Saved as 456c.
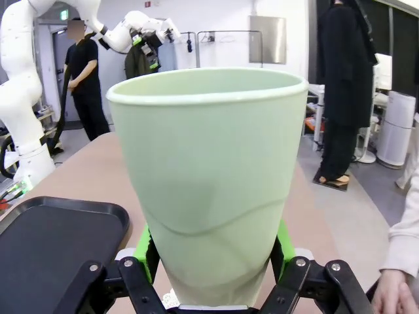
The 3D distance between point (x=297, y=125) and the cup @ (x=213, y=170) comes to 32 millimeters.
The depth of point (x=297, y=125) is 73 millimeters.
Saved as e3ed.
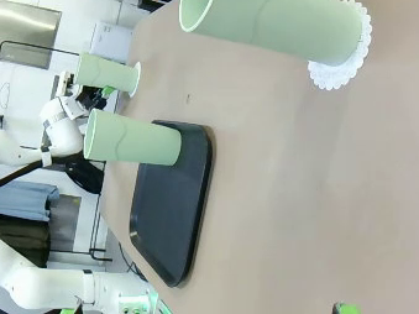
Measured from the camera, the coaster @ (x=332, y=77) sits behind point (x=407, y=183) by 107 millimeters.
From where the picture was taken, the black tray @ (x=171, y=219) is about 759 millimeters away.
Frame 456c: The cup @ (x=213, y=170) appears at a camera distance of 67 millimeters.
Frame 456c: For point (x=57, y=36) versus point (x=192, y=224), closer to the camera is point (x=192, y=224).
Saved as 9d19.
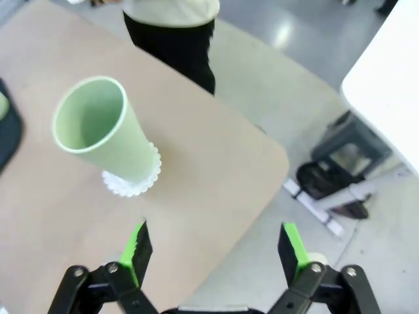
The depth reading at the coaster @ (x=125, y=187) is 349 millimeters.
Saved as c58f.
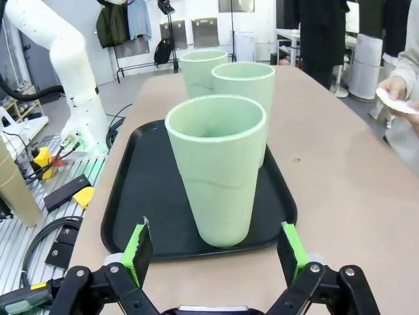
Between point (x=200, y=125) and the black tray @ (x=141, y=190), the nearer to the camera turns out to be point (x=200, y=125).
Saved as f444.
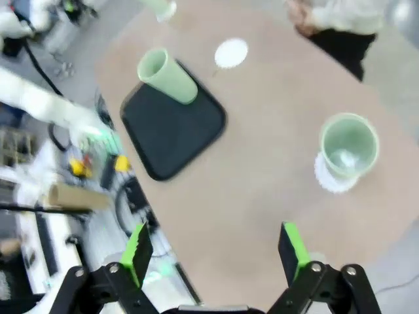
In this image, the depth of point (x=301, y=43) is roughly 520 millimeters.
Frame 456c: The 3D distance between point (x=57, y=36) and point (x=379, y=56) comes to 5585 millimeters.
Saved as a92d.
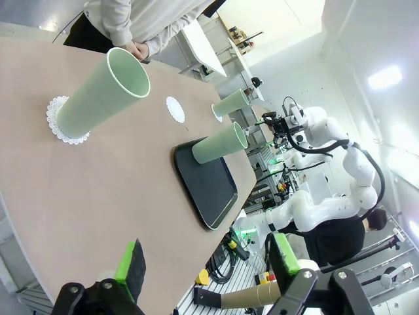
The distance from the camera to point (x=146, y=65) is 684 millimeters.
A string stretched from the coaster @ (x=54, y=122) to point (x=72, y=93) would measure 86 millimeters.
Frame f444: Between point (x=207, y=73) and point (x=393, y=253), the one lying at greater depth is point (x=393, y=253).
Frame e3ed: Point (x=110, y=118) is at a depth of 731 millimeters.
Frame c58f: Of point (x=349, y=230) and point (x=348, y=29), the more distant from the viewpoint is point (x=348, y=29).
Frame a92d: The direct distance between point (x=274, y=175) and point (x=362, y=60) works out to 2116 millimeters.
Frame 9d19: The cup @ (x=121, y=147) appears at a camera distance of 228 millimeters.
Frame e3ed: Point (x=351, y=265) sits 373 millimeters from the camera.
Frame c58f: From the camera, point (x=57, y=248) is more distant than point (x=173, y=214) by 107 millimeters.
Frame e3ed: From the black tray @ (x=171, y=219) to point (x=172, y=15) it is 482 millimeters.
